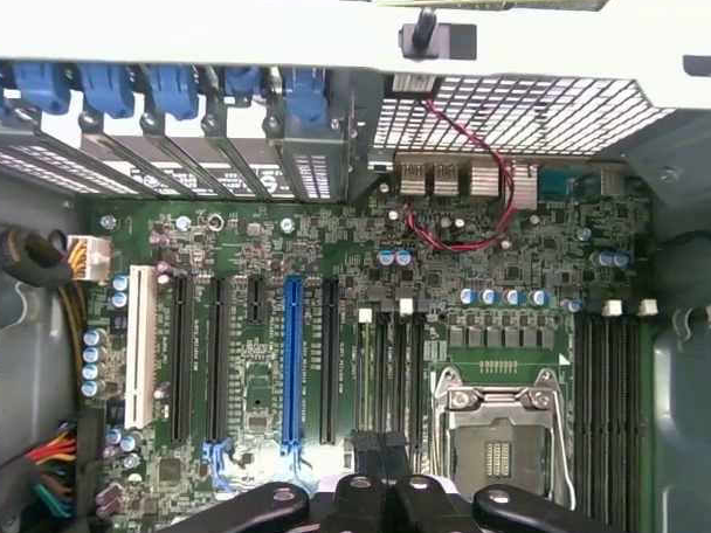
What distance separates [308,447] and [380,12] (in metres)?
0.217

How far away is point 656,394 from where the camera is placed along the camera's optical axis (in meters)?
0.262

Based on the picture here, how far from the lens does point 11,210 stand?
0.206m

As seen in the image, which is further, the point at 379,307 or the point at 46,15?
the point at 379,307

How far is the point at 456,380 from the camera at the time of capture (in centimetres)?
25.8

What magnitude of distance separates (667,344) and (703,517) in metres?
0.088

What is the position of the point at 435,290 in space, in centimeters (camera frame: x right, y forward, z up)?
(4.6, 26.2, -1.4)

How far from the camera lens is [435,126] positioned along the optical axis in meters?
0.195

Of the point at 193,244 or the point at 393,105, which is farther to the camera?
the point at 193,244

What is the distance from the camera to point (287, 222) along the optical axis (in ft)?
0.856

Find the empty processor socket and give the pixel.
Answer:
[495,438]

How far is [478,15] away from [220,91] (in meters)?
0.083

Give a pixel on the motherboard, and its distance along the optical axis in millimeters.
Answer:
[535, 253], 265 millimeters

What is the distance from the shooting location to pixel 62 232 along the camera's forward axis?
24.2 centimetres

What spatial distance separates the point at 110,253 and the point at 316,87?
178 millimetres

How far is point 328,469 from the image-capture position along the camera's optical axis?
0.253 metres

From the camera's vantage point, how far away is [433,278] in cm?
26.2

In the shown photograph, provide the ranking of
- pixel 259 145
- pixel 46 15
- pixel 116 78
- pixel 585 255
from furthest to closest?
pixel 585 255
pixel 259 145
pixel 116 78
pixel 46 15

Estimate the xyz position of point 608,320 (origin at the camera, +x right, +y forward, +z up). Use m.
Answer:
(0.143, 0.257, -0.031)
